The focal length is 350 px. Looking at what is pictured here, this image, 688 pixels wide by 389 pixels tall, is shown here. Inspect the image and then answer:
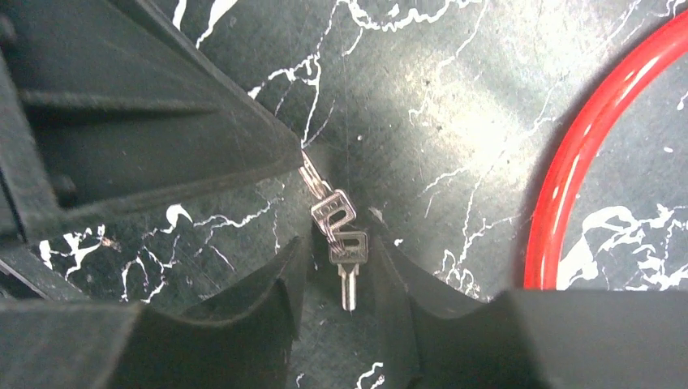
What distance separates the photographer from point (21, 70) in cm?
6.7

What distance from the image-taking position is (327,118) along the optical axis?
0.517 feet

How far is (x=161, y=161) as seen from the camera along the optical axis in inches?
3.38

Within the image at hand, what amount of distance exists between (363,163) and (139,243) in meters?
0.123

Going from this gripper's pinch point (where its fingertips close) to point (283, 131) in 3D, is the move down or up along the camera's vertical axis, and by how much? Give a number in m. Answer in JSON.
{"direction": "up", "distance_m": 0.040}

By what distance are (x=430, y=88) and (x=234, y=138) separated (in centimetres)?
8.8

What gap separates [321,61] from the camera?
153mm

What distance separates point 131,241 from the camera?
18.2cm

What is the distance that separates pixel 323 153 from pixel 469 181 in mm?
67

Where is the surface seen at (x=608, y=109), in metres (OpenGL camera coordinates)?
(0.103, 0.035, -0.135)

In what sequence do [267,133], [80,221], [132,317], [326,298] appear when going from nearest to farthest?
[132,317] → [80,221] → [267,133] → [326,298]

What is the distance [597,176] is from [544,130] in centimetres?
3.1

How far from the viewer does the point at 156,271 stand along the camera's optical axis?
0.603 feet

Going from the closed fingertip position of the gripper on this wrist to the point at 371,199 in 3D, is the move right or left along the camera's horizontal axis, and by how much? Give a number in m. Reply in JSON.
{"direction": "right", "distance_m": 0.020}

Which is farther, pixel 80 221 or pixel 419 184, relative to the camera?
pixel 419 184

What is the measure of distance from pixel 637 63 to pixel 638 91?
0.010 meters

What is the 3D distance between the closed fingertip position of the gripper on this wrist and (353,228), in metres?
0.022

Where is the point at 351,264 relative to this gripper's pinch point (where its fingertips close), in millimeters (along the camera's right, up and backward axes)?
(11, -15, -21)

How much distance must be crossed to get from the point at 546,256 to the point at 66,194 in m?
0.162

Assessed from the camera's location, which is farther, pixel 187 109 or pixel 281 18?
pixel 281 18

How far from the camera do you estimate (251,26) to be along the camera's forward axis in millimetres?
153

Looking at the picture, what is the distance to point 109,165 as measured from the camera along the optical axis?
76 millimetres

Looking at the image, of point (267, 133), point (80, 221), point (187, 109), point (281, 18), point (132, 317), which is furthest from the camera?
point (281, 18)

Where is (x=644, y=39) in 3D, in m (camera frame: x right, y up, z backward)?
(0.118, 0.063, -0.138)

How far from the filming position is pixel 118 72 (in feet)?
0.264

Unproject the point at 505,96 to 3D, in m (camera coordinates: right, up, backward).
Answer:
(0.068, 0.043, -0.147)

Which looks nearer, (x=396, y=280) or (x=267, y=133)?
(x=396, y=280)
